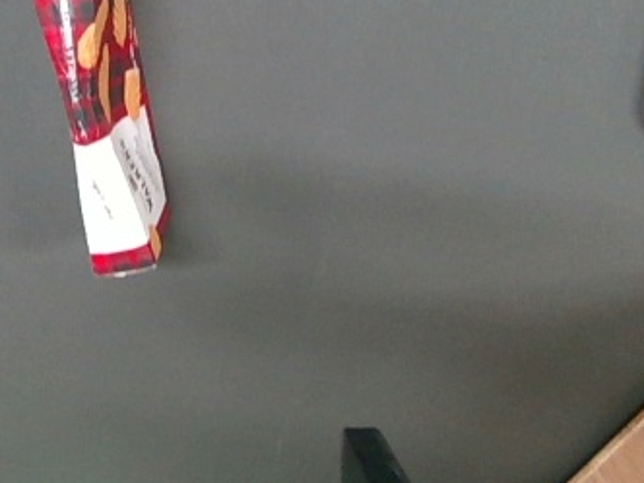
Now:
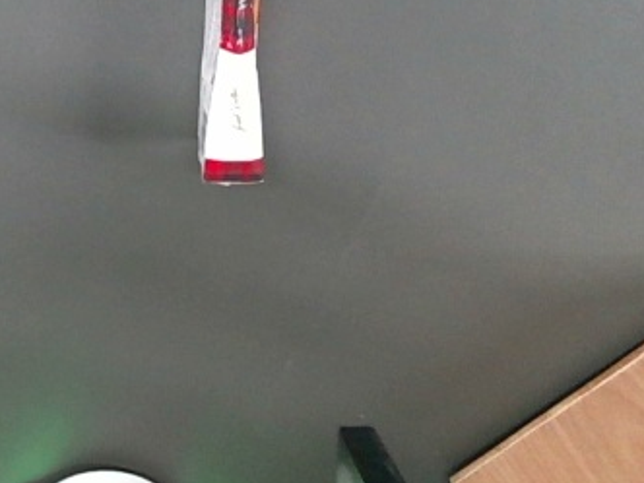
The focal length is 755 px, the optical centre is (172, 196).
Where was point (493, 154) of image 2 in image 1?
[437, 188]
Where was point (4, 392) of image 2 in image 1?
out of view
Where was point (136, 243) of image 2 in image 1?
[88, 342]
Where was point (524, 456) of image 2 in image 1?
out of view
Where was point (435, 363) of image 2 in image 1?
[442, 423]
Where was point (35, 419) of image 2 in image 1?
out of view
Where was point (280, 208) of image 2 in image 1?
[223, 284]
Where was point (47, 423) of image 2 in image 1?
out of view
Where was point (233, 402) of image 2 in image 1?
out of view
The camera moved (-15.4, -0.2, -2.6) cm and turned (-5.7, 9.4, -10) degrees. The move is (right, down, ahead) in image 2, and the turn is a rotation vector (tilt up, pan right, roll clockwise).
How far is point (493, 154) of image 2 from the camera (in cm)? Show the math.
In image 1: (437, 188)
Lens distortion: small
Corrected for the turn = (437, 188) rotated by (5.7, -9.4, 10) degrees = (309, 149)
Parallax in x = 309 - 493 = -184 px
Pixels from centre = 309 - 172 = 137 px
Depth = (focal length * move right - pixels from centre * move ahead) / parallax = (755 * (-15.4) - 137 * (-2.6)) / (-184) = (-11627 - (-356.2)) / (-184) = -11270.8 / (-184) = 61.3 cm
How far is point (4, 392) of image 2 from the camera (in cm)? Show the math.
In image 1: out of view, so can't triangulate
Depth by eye: about 68.8 cm
